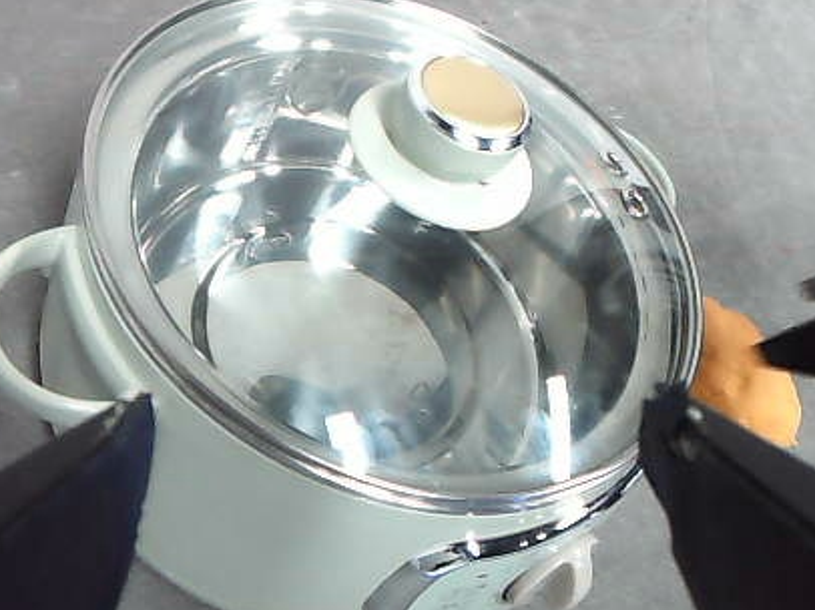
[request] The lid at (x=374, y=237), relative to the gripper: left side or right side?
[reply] left
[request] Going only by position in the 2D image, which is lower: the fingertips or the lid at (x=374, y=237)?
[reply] the fingertips
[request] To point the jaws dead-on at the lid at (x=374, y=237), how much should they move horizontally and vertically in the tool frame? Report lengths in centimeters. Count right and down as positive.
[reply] -1.3, 8.5
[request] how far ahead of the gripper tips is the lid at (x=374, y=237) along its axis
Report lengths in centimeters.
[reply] 30.1
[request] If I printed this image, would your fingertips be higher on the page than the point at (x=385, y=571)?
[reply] yes
